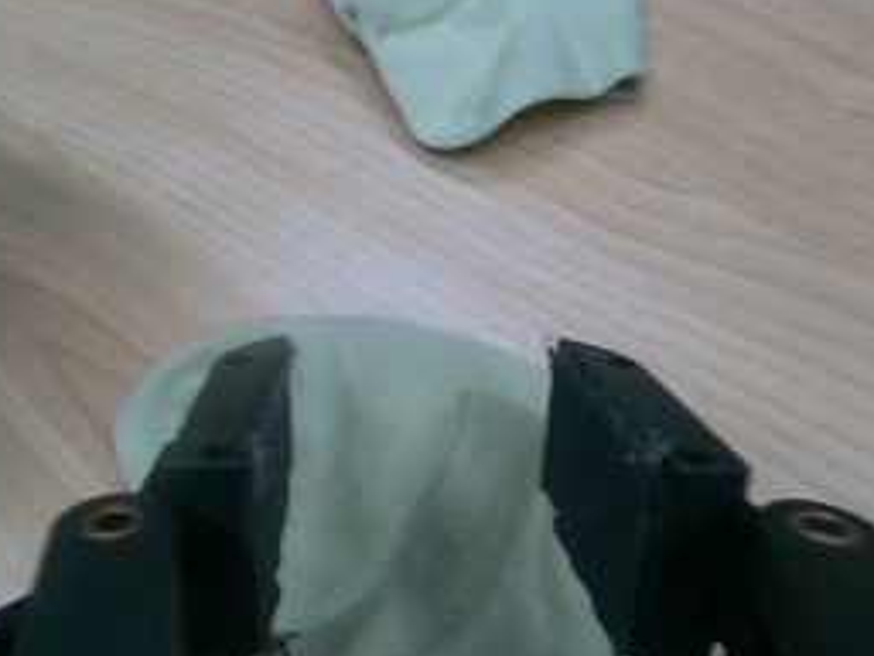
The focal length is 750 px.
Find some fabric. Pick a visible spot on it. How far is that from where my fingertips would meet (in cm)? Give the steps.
Where the fingertips would meet: at (405, 411), depth ≈ 11.2 cm
Fabric: at (489, 35), depth ≈ 20.8 cm
Forward = object depth − fingertip depth = 20.8 − 11.2 = 9.6 cm
Right of the fingertips ≈ 3.1 cm
Down from the fingertips ≈ -10.0 cm
Distance = √(forward² + right² + down²) = √(9.6² + 3.1² + (-10.0)²) = 14.2 cm
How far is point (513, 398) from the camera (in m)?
0.156
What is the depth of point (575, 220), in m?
0.184
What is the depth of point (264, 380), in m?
0.092
